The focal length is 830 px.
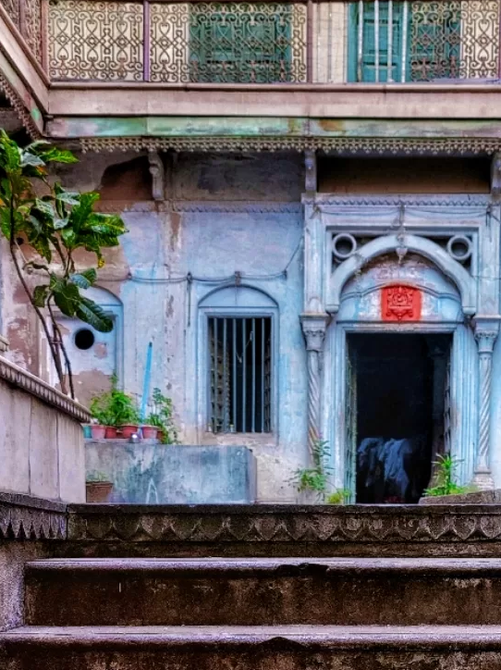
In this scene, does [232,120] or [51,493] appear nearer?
[51,493]

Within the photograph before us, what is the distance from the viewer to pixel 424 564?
9.09 feet

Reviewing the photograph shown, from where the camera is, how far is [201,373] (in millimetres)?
10524

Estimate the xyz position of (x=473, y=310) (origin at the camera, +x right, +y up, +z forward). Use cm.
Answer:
(274, 30, 1002)

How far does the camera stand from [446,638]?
248cm

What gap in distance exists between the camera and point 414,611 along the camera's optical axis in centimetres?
276

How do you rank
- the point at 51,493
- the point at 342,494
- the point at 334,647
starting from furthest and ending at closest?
the point at 342,494
the point at 51,493
the point at 334,647

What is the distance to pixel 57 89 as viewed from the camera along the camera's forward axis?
10202 mm

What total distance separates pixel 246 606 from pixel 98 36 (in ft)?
29.1

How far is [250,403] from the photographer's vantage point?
1061 cm

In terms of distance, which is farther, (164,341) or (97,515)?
(164,341)

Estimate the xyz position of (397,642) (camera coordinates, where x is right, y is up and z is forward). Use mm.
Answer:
(452, -955, 2469)

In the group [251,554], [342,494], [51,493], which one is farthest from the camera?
[342,494]

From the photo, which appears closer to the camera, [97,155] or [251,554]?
[251,554]

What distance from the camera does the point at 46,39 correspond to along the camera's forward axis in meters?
10.3

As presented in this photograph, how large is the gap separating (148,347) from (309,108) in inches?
136

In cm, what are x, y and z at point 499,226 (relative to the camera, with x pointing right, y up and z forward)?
(309, 134, 1017)

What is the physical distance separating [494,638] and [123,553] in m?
1.54

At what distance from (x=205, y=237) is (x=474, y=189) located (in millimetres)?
3419

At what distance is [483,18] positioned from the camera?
983 centimetres

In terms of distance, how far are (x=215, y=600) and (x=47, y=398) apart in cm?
151

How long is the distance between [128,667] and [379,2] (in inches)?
369

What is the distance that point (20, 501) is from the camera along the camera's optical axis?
2804 millimetres
